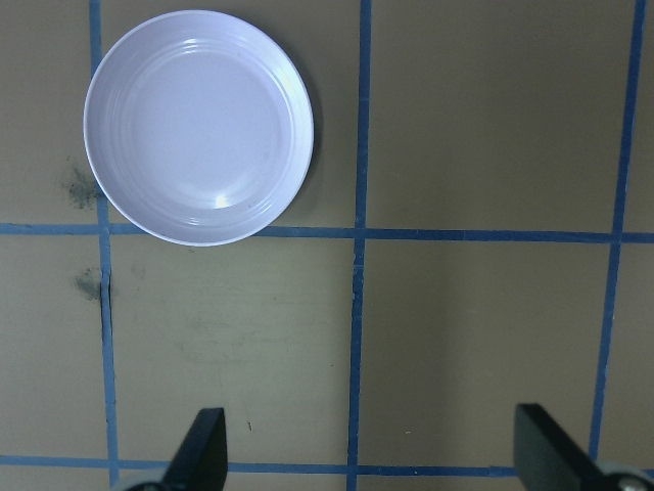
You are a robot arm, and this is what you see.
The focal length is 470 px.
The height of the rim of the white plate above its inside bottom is 0.022 meters.
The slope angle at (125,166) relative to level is 30 deg.
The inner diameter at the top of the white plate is 0.185 meters.
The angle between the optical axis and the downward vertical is 8 deg.
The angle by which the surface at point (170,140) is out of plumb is 88 deg.
